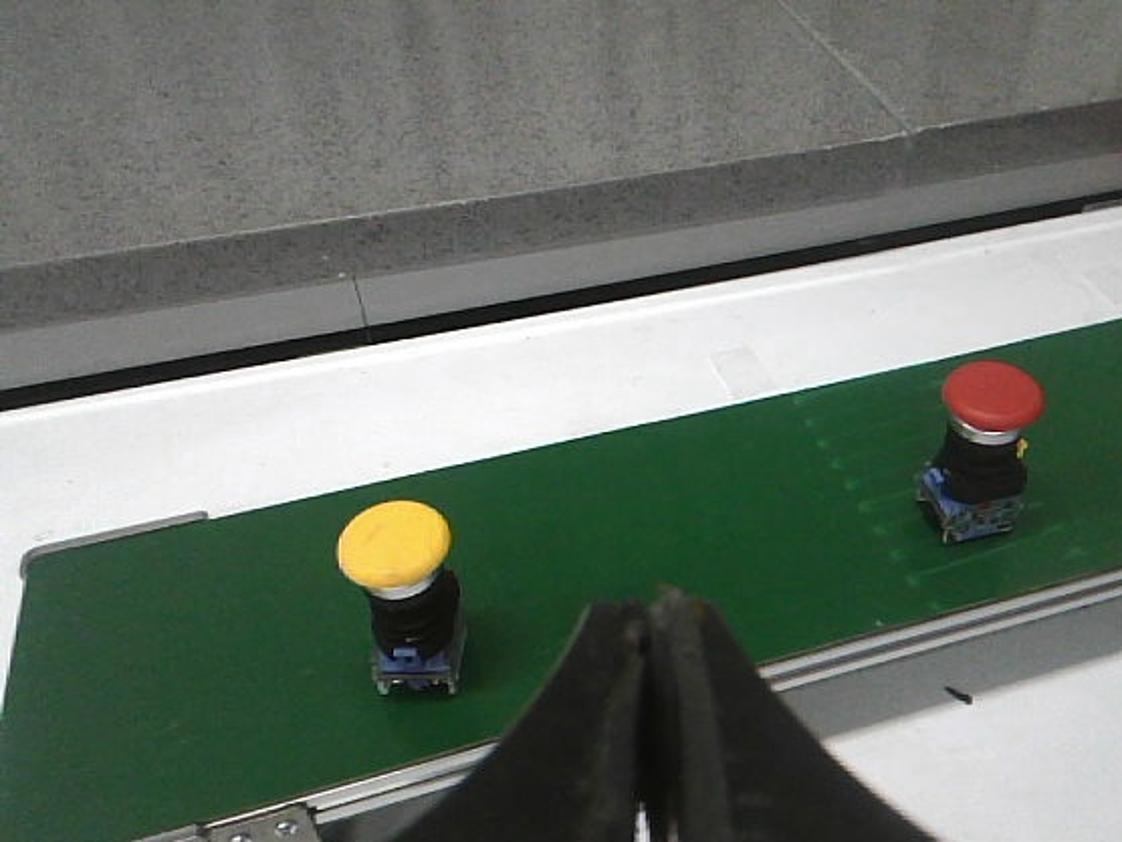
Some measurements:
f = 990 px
Width-wise, the red button located at (993, 394) comes in at 3.9 cm.
The true width of the yellow button located at (392, 546) is 3.8 cm.
From the viewpoint of this photo, the red button located at (993, 394) is 39.9 cm away.
Seen from the camera, the yellow button located at (392, 546) lies at a depth of 34.4 cm.
